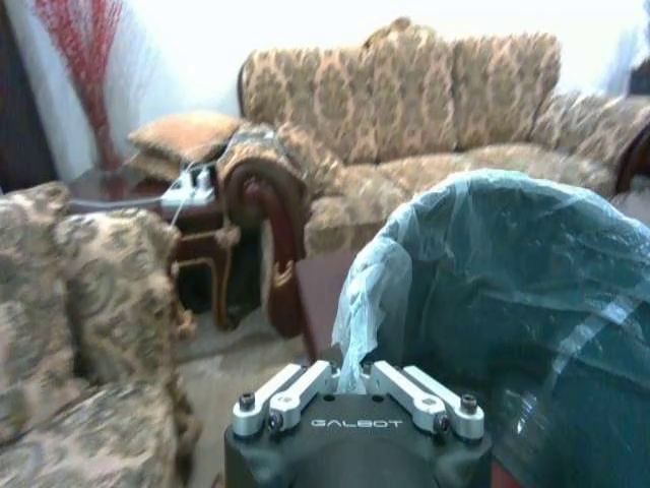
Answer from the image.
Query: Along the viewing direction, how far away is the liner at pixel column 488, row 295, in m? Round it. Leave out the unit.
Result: 0.25
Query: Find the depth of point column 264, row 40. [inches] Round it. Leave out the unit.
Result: 77
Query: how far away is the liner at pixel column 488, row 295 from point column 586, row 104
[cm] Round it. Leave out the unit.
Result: 220
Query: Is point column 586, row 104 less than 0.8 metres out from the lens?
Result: no
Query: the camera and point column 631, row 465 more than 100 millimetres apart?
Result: yes
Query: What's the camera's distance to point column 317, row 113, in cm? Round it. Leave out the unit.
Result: 183
